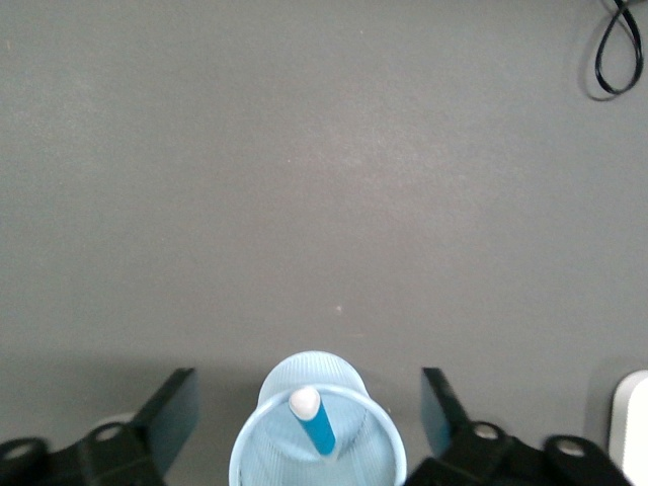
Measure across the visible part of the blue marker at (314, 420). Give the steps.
Physical span ≈ 1.3 cm
Opposite edges: (303, 427), (326, 415)
Apparent span = sqrt((326 - 303)^2 + (427 - 415)^2) = 26 px
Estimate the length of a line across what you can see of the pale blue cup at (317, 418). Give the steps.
Physical span ≈ 7.1 cm
Opposite edges: (249, 418), (390, 418)
Apparent span = 390 - 249 = 141 px
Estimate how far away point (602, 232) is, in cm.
31.1
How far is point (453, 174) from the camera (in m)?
0.303
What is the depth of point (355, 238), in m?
0.296
